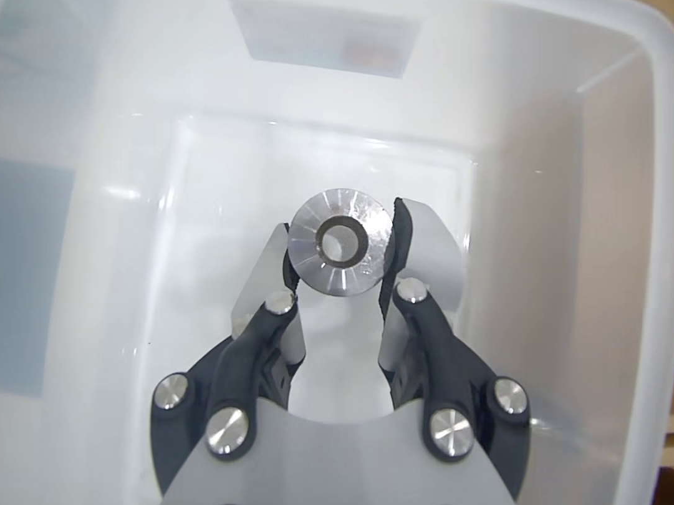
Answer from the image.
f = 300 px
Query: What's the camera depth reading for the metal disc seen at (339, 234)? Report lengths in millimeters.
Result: approx. 109 mm
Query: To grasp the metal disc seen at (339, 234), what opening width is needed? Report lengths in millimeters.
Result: approx. 35 mm
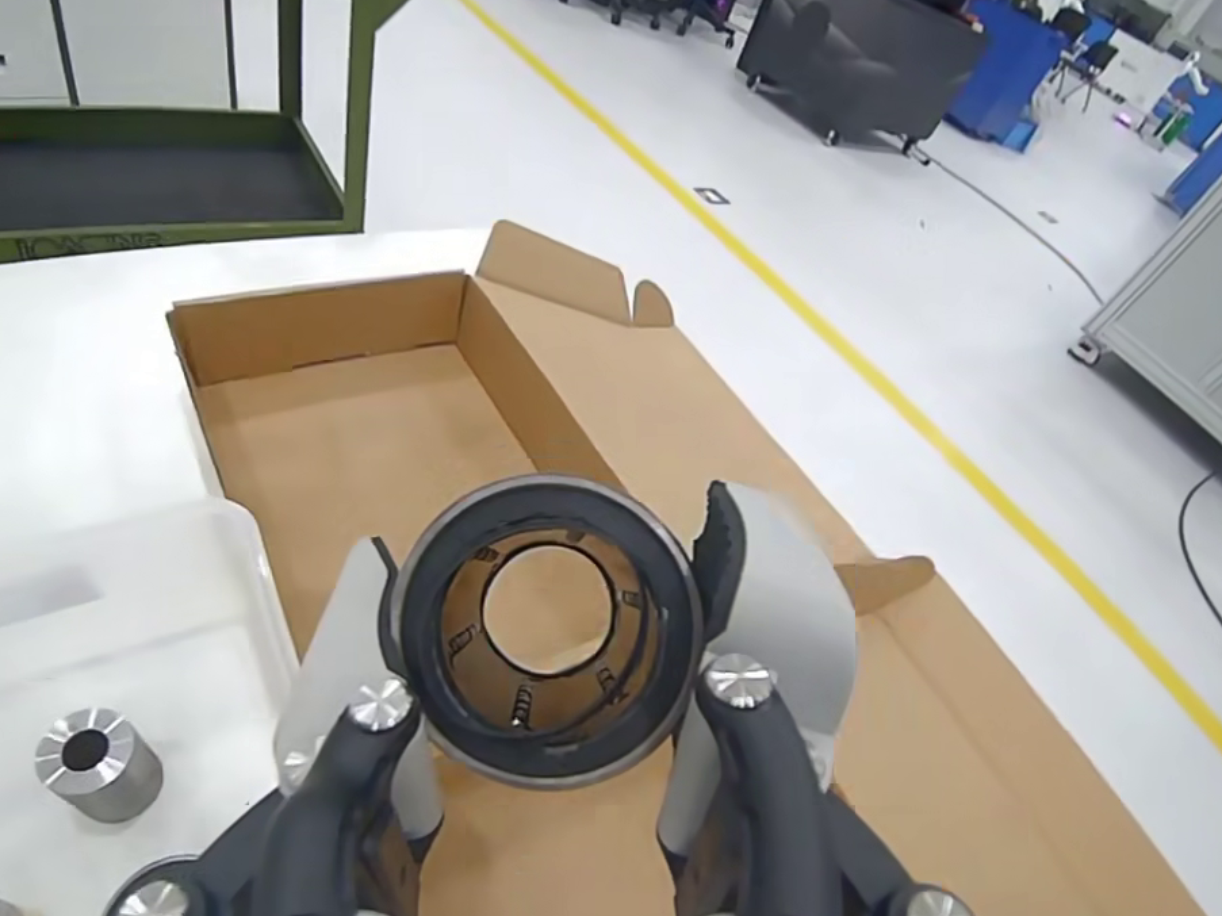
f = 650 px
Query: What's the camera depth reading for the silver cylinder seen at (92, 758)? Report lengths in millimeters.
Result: approx. 273 mm
